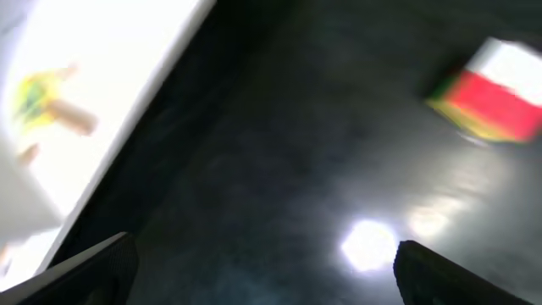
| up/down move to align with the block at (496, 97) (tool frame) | Up: 2.0 centimeters |
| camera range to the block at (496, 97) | 18.7 centimeters |
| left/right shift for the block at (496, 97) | Right: 15.2 centimeters |
